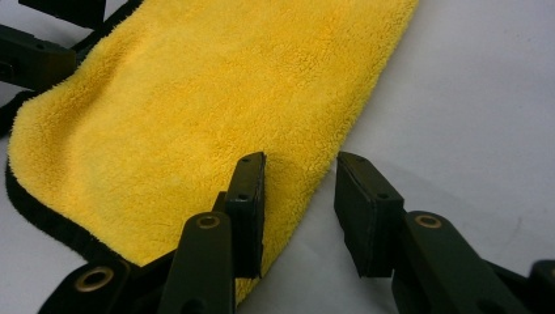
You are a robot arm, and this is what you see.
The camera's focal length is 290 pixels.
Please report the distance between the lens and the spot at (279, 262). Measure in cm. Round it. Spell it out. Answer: eleven centimetres
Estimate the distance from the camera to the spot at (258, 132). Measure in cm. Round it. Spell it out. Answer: eleven centimetres
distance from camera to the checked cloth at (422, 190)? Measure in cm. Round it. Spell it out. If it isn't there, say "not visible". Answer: not visible
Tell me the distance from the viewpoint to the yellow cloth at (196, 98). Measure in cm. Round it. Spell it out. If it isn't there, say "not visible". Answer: thirteen centimetres
